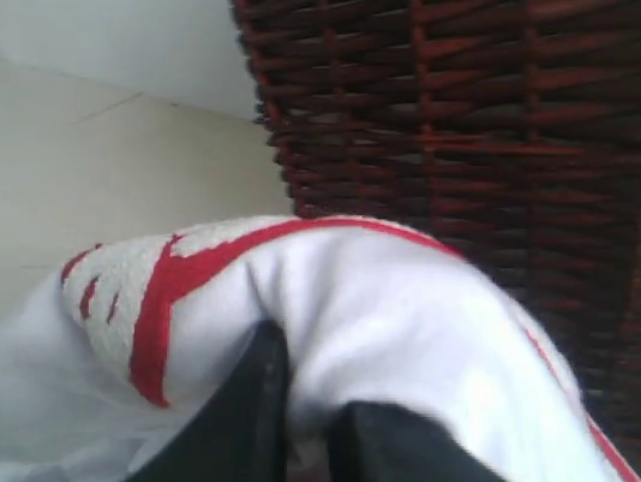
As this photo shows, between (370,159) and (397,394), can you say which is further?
(370,159)

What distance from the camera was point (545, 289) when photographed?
273 millimetres

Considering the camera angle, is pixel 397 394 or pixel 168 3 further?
pixel 168 3

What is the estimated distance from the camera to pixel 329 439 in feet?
0.28

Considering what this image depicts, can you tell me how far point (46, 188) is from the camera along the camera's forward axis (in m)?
0.75

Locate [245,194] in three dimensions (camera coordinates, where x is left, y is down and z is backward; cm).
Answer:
(8.1, -5.1, -63.6)

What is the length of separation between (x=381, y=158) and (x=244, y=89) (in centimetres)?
55.9

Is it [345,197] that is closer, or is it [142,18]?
[345,197]

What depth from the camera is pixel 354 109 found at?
270 mm

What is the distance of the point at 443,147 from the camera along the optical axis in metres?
0.25

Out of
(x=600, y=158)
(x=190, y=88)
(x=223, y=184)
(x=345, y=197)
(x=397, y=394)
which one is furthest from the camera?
(x=190, y=88)

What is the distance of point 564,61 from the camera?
206mm

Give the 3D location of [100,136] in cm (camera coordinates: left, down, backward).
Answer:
(32.1, -15.2, -84.9)

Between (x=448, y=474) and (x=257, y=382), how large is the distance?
0.03 metres

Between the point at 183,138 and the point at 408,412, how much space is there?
2.448 ft

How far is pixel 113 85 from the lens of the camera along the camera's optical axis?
3.359 ft

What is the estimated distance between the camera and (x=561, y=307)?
27.5 centimetres

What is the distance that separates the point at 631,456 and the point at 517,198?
15.8cm

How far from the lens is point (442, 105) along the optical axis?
24.2 centimetres

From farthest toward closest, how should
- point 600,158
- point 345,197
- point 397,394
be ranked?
point 345,197
point 600,158
point 397,394

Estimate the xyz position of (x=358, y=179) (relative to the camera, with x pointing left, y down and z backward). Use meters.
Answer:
(-0.019, -0.031, -0.294)

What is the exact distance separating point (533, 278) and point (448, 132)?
0.258ft

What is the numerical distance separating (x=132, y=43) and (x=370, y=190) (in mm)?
755
